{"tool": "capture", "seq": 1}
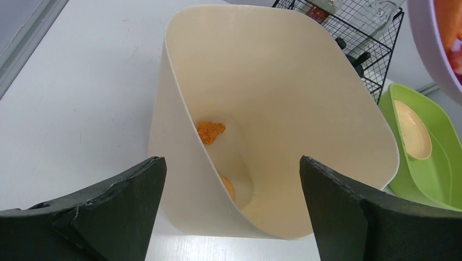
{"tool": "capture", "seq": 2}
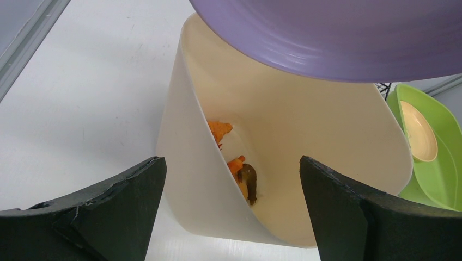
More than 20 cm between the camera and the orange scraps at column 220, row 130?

yes

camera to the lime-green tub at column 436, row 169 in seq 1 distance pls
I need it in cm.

70.9 cm

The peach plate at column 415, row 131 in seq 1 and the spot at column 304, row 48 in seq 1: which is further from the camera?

the peach plate at column 415, row 131 in seq 1

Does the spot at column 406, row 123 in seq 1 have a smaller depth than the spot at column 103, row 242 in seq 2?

no

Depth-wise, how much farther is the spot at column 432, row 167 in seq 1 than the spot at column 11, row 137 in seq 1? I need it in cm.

37.4 cm

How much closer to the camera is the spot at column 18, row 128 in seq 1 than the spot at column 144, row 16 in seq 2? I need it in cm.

16.7 cm

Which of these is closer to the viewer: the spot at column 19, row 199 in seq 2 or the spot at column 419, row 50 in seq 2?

the spot at column 419, row 50 in seq 2

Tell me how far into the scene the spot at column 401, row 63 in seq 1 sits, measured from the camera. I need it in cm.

81.8 cm

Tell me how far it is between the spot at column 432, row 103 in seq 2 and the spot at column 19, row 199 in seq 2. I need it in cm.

103.2 cm

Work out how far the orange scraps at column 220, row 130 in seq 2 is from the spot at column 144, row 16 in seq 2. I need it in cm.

30.7 cm

